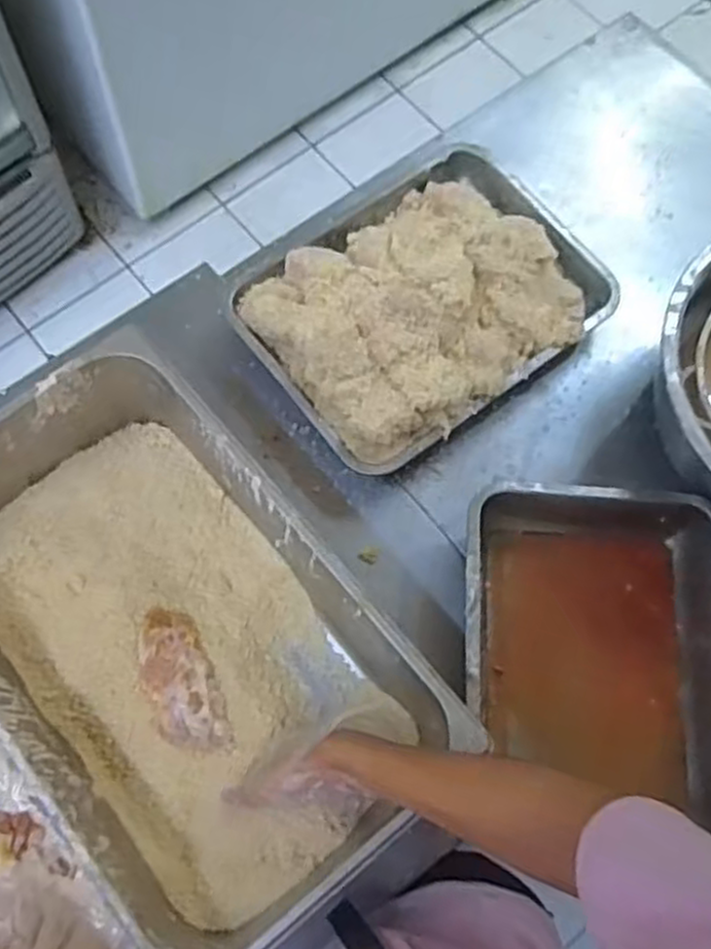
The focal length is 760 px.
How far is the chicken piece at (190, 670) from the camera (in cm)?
77.1
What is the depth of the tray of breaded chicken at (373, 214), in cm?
87.5
